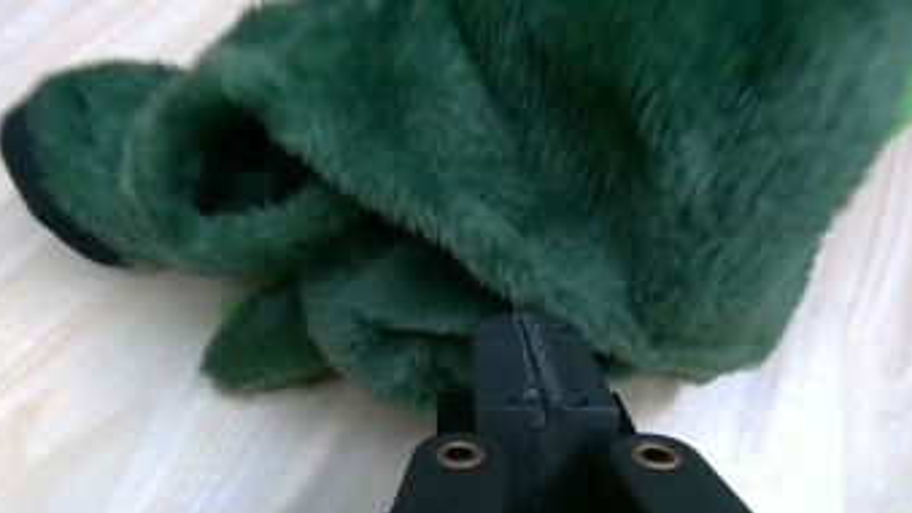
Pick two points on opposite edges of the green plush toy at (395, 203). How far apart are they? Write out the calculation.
Physical span ≈ 17.2 cm
Edges: (28, 203), (843, 203)
Span in pixels = 843 − 28 = 815 px
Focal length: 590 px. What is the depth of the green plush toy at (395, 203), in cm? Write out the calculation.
Depth = focal length × physical span / span in pixels = 590 × 17.2 / 815 = 12.5 cm
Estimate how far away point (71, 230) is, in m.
0.138
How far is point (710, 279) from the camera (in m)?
0.109
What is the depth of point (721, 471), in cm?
14.4
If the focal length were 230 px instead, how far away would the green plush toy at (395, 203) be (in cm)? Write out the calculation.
Depth = focal length × physical span / span in pixels = 230 × 17.2 / 815 = 4.9 cm
